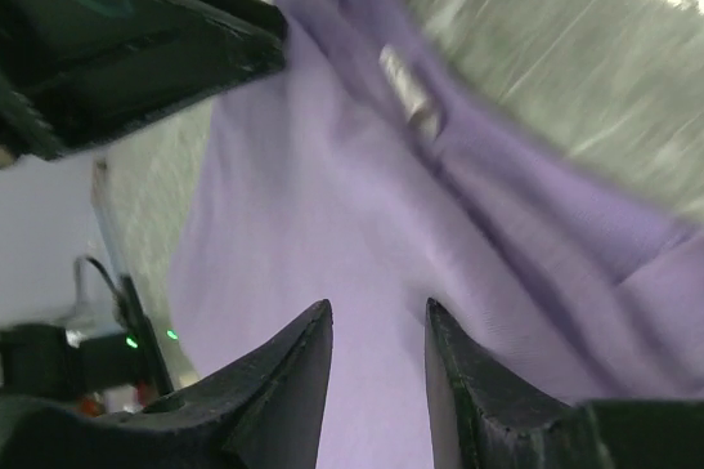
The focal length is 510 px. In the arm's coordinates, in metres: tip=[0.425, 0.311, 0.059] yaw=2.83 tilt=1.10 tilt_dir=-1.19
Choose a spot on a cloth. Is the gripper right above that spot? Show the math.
Cloth: at (434, 178)
Spot straight below the gripper: (471, 295)
Gap right in the picture ~ -0.003 m
Gap up in the picture ~ 0.040 m
Picture right, in the arm's axes = (cos(yaw), sin(yaw)) = (cos(2.83), sin(2.83)) = (-0.952, 0.307)
Picture up, in the arm's axes = (-sin(yaw), cos(yaw)) = (-0.307, -0.952)
Move = gap right * picture right + gap up * picture up = -0.003 * (-0.952, 0.307) + 0.040 * (-0.307, -0.952) = (-0.009, -0.039) m
Goal = tip + move = (0.425, 0.311) + (-0.009, -0.039) = (0.416, 0.272) m
Length of the move = sqrt((-0.009)**2 + (-0.039)**2) = 0.040 m
Lined up (within 0.02 m)? 0.040 >= 0.02, so no
